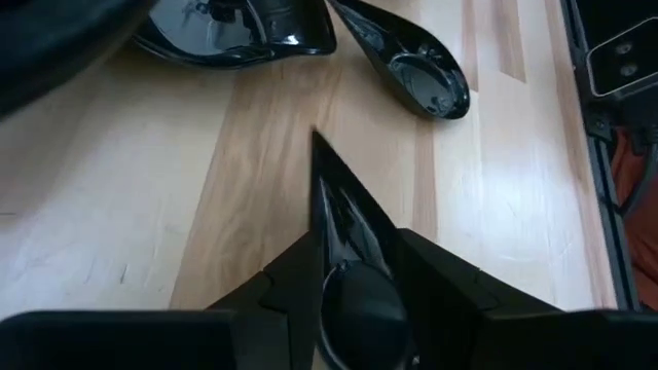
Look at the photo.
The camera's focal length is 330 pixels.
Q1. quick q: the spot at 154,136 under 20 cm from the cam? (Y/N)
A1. Y

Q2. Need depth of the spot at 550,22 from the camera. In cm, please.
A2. 24.7 cm

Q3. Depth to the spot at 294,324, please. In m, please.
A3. 0.062 m

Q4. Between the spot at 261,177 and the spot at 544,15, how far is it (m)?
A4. 0.256 m

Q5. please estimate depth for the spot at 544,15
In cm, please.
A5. 24.7 cm

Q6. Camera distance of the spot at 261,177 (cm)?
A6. 12.4 cm

